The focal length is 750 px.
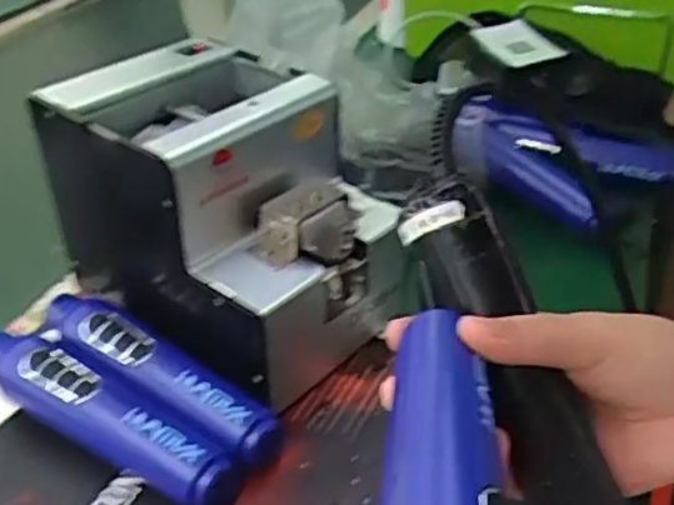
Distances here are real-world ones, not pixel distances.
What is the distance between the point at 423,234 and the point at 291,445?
154 millimetres

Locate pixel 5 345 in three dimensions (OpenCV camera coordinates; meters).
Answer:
(-0.188, 0.053, 0.432)

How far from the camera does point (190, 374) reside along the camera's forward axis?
0.397 m

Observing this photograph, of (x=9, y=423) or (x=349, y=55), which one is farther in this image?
(x=349, y=55)

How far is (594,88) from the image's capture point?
617mm

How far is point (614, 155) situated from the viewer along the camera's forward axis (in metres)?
0.563

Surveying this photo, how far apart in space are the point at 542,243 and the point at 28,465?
341 mm

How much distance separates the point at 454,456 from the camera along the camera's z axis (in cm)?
23.0

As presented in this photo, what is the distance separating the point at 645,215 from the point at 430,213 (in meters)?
0.313

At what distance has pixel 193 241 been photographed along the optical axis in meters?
0.390

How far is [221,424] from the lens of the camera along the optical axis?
1.235 feet

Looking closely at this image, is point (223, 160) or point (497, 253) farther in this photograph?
point (223, 160)

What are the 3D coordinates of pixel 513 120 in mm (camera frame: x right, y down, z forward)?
(139, -104, 586)

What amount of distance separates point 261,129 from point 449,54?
387mm

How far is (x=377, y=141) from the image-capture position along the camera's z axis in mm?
540

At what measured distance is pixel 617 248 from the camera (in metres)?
0.518

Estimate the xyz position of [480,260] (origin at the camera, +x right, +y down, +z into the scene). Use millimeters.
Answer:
(57, 3, 294)

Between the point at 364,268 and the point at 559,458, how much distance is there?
0.159 meters

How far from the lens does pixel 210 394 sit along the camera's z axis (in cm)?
38.5

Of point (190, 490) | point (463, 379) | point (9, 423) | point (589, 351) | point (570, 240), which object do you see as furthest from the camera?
point (570, 240)

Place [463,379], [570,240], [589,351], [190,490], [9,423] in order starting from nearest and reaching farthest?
[463,379] < [589,351] < [190,490] < [9,423] < [570,240]

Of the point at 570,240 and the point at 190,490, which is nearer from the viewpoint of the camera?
the point at 190,490

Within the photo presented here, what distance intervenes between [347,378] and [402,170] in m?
0.188
